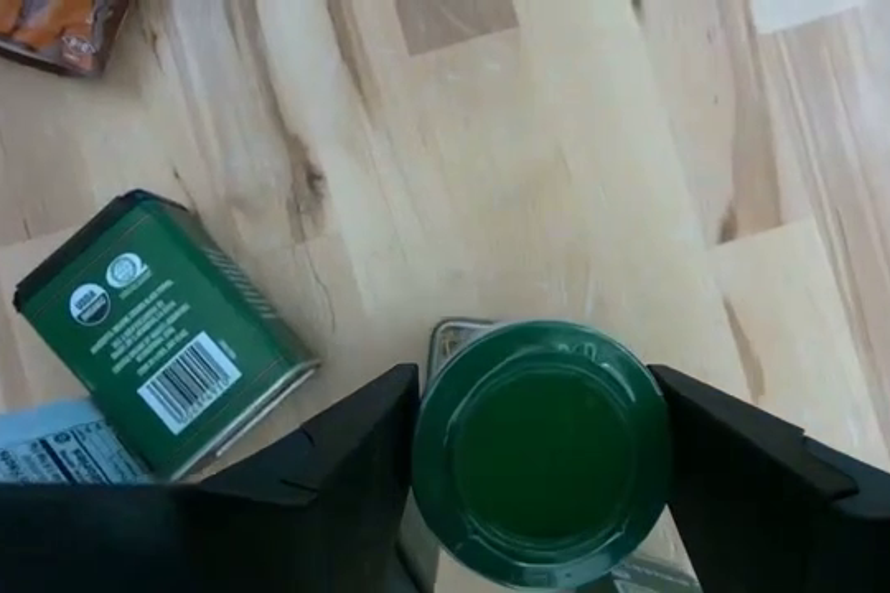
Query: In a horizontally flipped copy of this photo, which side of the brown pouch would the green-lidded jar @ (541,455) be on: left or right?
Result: left
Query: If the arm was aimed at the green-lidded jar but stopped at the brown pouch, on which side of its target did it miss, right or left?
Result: left
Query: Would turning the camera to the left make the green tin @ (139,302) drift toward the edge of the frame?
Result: no
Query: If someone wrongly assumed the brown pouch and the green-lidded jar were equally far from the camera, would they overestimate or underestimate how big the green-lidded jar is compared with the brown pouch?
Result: overestimate
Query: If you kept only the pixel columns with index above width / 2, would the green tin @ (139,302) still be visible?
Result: no
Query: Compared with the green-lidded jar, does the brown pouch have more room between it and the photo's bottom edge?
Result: yes
